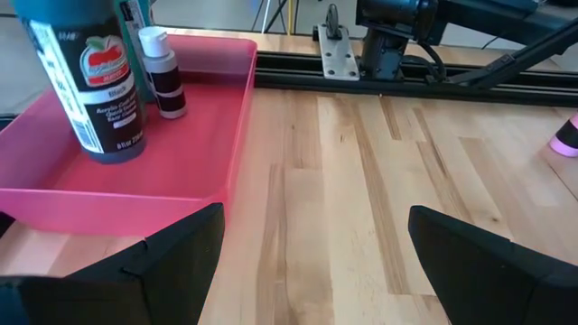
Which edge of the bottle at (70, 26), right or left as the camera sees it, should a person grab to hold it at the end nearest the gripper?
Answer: right
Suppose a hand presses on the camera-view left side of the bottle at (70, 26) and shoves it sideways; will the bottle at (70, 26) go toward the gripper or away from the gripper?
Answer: toward the gripper
